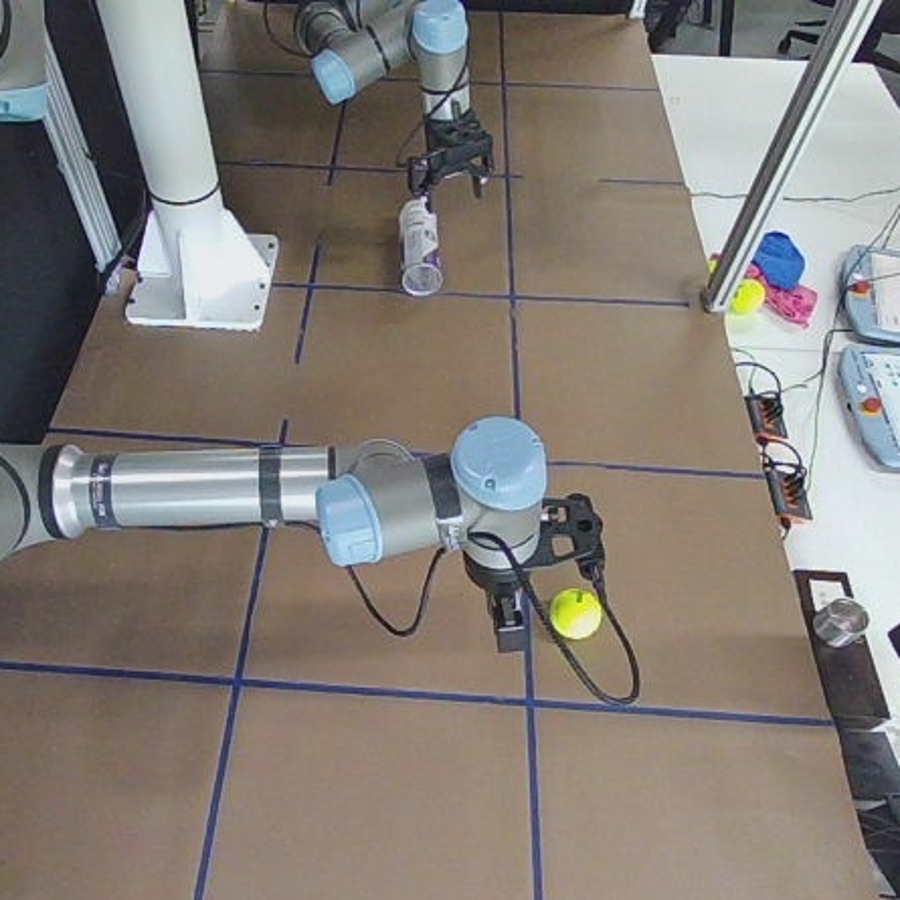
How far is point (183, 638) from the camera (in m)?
1.06
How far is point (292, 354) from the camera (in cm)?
137.0
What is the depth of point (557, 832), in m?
0.91
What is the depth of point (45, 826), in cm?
91.9
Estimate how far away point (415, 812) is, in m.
0.93
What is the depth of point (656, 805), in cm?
93.1
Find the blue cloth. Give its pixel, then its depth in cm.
(779, 259), 165.8 cm
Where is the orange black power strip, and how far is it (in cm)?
(787, 484), 128.6 cm
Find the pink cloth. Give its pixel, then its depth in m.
(797, 304), 1.571 m
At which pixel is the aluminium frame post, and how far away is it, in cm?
(838, 43), 102.9 cm
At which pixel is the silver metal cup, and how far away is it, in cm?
(838, 621), 108.0 cm
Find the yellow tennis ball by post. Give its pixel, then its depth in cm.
(749, 294), 155.2 cm
